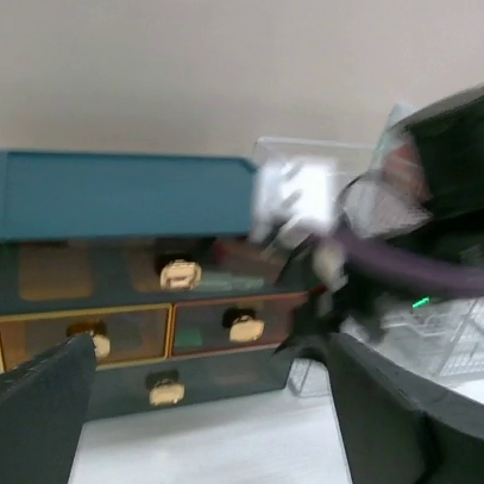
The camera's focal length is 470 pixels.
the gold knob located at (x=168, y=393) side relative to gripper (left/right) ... left
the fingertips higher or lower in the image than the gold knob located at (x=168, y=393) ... higher
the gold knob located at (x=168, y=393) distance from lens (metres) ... 0.510
